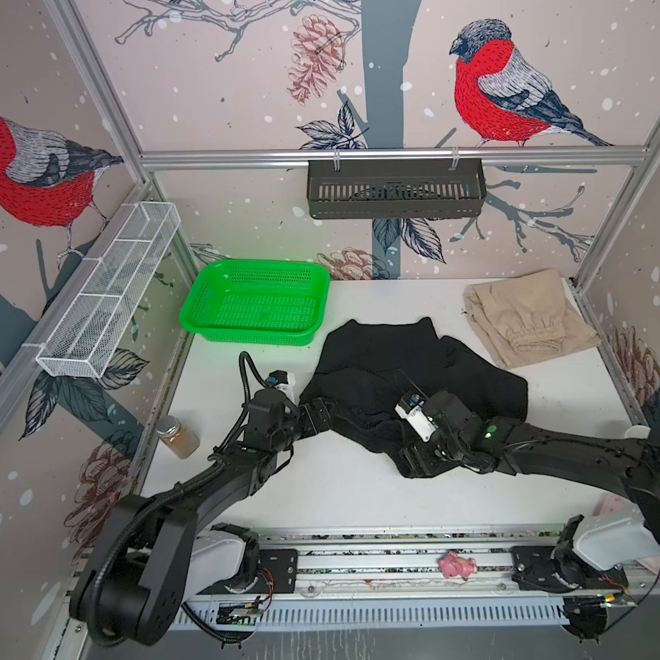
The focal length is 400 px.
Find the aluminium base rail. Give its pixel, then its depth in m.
(447, 578), 0.737 m
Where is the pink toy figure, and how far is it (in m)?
(452, 566), 0.724 m
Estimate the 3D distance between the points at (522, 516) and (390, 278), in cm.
73.3
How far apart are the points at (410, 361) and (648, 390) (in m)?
0.579
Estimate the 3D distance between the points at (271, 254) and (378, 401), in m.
0.566
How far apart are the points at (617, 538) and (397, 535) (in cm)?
40.7
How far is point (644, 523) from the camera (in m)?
0.461
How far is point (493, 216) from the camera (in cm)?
109.9
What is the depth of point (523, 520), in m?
0.815
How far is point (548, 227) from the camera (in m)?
1.130
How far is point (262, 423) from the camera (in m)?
0.683
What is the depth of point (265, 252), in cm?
119.9
